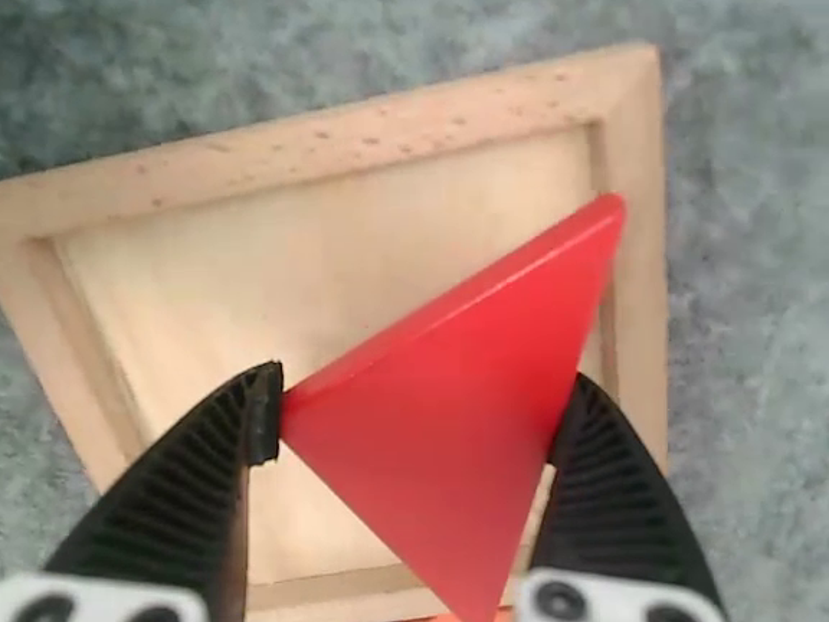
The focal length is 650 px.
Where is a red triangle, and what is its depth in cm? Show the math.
Pixel: (428, 426)
Endpoints: (355, 349), (558, 417)
Size in the image = sqrt((558 - 355)^2 + (417 - 349)^2) = 214 px
Actual size ≈ 3.8 cm
Distance from the camera = focal length * actual size / size in the image = 650 * 3.8 / 214 = 11.5 cm
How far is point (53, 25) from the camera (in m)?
0.114
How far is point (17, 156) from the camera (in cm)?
12.3
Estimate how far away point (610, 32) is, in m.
0.120
